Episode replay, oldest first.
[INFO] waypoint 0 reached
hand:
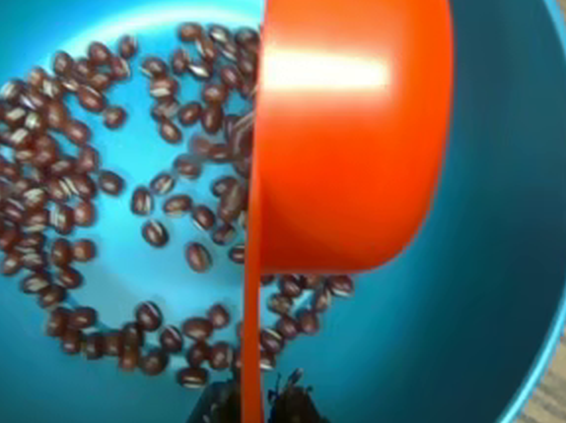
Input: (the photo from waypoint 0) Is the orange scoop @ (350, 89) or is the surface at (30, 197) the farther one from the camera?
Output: surface at (30, 197)
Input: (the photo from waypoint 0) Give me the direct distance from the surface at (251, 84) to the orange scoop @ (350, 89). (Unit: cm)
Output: 10.1
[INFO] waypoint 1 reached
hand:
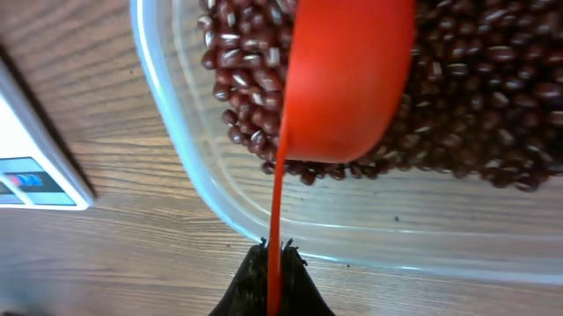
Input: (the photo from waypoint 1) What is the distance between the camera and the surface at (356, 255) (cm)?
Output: 20.1
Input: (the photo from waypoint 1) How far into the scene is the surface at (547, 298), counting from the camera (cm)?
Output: 17.2
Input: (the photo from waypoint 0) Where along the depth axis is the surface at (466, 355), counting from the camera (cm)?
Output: 13.9
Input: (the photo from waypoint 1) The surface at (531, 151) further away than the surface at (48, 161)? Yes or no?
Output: no
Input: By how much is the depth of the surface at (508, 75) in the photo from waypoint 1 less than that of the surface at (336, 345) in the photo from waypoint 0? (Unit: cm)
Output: 7.6
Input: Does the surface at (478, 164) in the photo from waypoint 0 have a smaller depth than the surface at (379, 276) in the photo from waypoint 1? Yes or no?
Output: yes
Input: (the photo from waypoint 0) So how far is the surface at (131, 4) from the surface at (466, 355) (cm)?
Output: 13.2
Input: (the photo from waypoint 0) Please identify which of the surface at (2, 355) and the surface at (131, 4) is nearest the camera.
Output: surface at (2, 355)
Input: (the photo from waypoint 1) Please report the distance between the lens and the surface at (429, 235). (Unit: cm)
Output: 17.4
